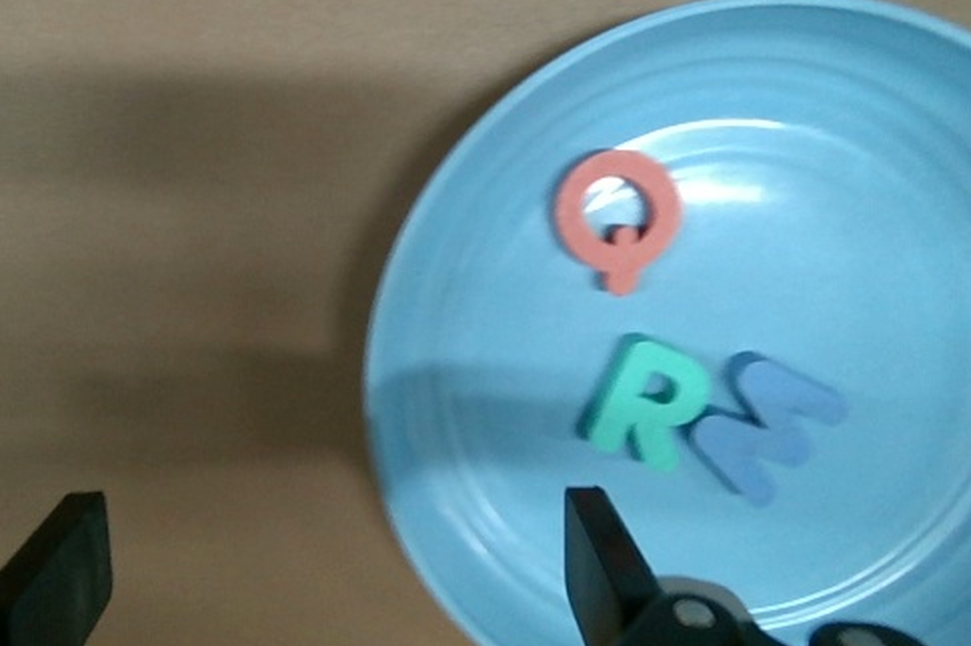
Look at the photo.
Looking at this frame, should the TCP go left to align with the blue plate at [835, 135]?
nope
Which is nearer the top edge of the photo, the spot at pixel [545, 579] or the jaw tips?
the jaw tips
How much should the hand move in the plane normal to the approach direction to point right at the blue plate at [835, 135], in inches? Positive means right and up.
[5.0, 3.0]
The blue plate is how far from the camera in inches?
7.9
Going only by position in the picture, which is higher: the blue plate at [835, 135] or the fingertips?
the blue plate at [835, 135]
